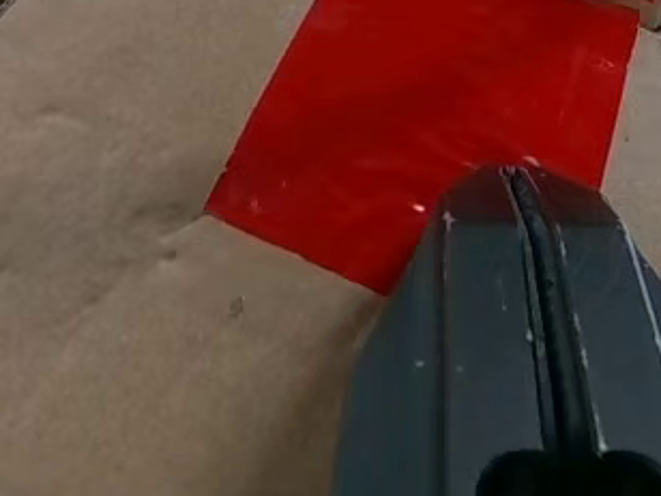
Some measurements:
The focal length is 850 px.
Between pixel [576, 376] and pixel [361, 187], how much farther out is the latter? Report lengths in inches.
Approx. 1.6 in.

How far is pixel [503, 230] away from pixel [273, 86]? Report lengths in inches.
Approx. 1.7 in.

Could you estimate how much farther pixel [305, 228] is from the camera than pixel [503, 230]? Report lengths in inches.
Approx. 0.9 in.

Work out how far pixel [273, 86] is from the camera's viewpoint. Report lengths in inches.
Approx. 4.3 in.

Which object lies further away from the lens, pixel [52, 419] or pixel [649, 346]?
Pixel [52, 419].

